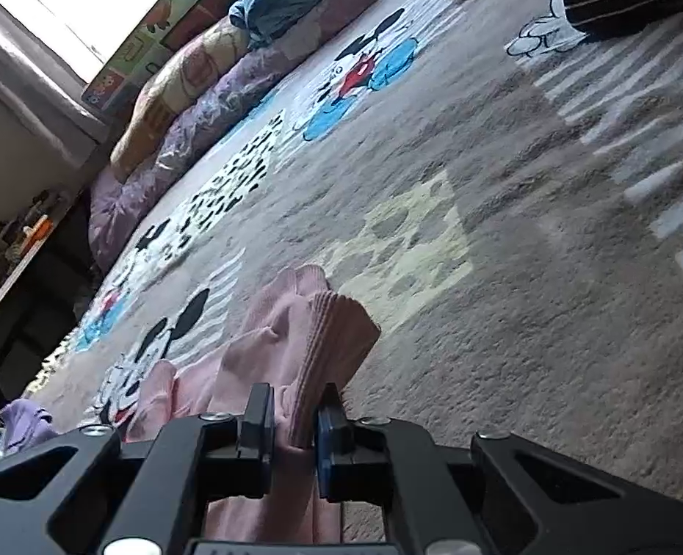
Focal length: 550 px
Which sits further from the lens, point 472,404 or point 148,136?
I'd go with point 148,136.
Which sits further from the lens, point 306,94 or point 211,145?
I'd go with point 211,145.
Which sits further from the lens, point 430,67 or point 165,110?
I'd go with point 165,110.
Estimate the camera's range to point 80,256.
Approximately 206 cm.
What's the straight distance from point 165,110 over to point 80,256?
Somewhere around 99 cm.
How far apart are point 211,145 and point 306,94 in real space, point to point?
Straight line: 50 cm.
